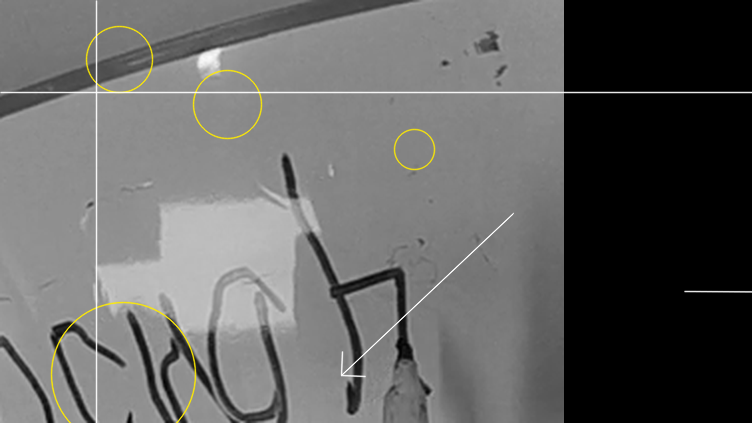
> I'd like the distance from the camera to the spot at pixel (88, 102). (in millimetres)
172 millimeters.
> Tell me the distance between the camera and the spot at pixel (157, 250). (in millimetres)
175 millimeters.
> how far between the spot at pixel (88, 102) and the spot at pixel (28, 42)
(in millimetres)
536 millimeters.
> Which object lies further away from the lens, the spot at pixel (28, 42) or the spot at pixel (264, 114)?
The spot at pixel (28, 42).
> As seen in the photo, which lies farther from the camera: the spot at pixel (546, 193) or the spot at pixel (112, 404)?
The spot at pixel (112, 404).
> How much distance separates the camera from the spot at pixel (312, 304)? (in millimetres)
170 millimeters.
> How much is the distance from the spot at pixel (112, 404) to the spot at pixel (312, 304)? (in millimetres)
65 millimeters.
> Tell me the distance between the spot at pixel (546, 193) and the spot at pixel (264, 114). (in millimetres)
71 millimeters.
